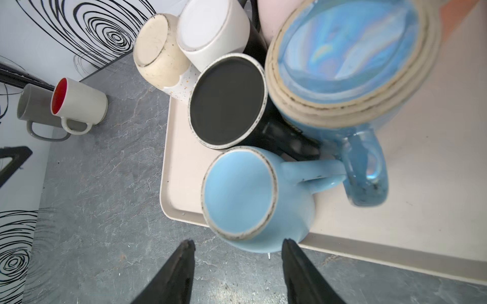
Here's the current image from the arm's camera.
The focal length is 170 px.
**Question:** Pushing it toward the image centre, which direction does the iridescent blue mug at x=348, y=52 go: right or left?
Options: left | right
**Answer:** left

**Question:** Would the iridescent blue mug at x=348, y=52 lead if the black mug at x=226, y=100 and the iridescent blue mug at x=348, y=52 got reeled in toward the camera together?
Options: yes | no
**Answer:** yes

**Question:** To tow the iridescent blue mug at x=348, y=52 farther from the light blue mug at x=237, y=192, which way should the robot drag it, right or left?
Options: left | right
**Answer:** right

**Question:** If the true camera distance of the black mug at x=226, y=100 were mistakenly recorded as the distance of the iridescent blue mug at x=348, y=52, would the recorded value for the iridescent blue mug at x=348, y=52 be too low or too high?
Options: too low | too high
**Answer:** too high

